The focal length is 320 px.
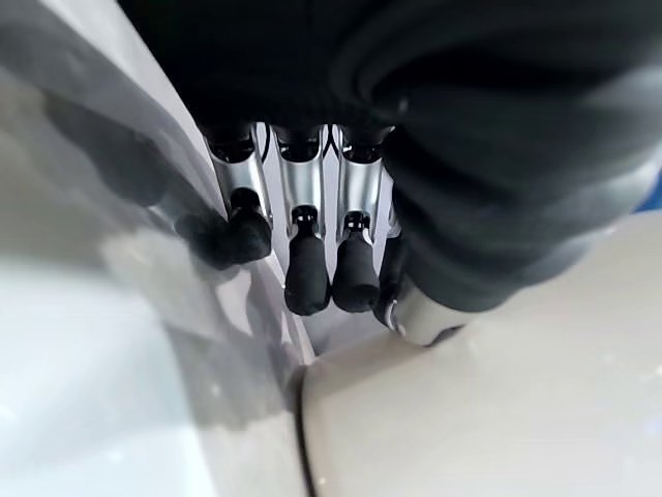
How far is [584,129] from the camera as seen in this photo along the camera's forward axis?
4.5cm

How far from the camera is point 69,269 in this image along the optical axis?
0.05 m

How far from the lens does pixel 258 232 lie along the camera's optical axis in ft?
0.38

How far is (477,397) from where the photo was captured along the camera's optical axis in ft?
0.40

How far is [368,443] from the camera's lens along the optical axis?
0.12 metres

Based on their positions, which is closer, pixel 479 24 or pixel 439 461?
pixel 479 24

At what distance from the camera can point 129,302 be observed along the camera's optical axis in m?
0.06

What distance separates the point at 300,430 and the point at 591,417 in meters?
0.11

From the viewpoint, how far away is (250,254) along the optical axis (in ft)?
0.37

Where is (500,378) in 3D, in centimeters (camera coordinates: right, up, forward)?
(6.2, -4.2, 12.2)

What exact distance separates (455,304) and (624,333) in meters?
0.08

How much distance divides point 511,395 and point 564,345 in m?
0.03

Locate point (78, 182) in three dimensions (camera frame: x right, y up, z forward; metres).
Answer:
(-0.049, 0.016, 0.062)

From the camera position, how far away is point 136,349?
0.06 metres

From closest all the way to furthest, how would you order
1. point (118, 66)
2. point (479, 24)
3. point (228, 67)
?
point (479, 24), point (228, 67), point (118, 66)

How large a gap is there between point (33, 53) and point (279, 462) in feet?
0.40

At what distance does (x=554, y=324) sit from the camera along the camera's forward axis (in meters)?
0.12

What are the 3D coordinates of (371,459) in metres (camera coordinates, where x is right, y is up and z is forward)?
(0.013, -0.071, 0.121)

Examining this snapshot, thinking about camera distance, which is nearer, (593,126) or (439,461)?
(593,126)

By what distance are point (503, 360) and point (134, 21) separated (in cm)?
14.6

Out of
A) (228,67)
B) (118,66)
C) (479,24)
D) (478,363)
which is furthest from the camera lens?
(478,363)

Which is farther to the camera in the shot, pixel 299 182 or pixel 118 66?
pixel 299 182

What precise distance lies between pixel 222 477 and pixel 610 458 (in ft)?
0.40
